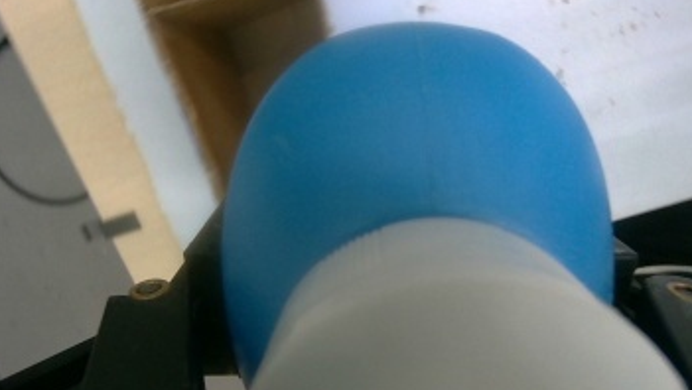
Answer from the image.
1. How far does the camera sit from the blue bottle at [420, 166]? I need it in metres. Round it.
Around 0.08 metres.
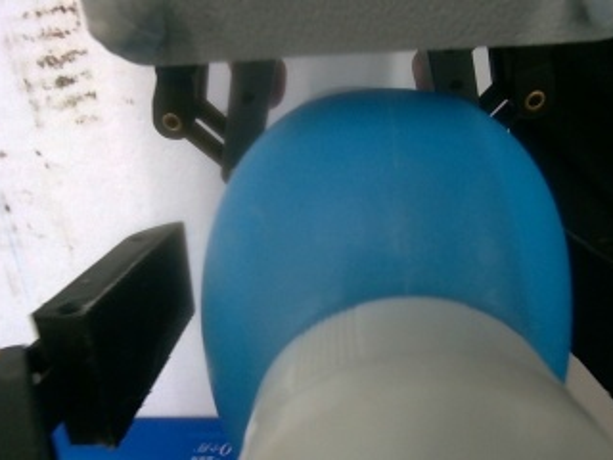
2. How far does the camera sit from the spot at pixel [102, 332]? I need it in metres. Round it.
Around 0.07 metres.
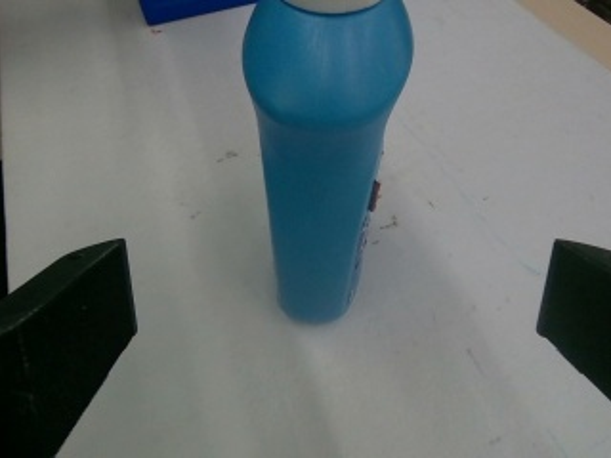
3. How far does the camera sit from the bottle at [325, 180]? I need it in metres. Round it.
Around 0.14 metres.
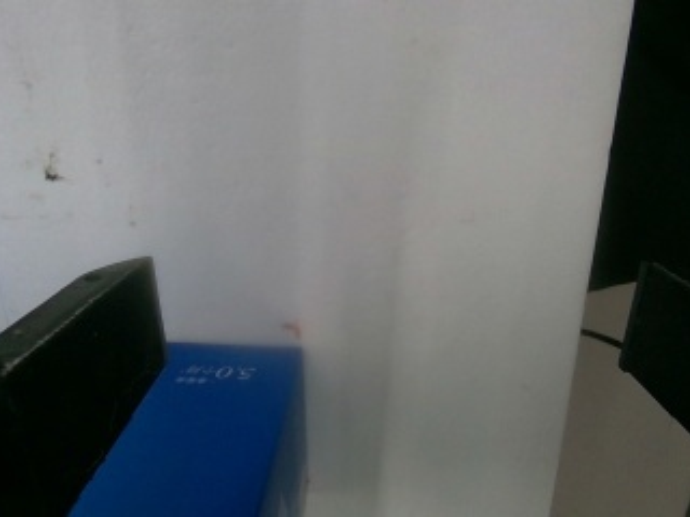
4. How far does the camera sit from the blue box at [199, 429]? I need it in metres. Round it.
Around 0.18 metres.
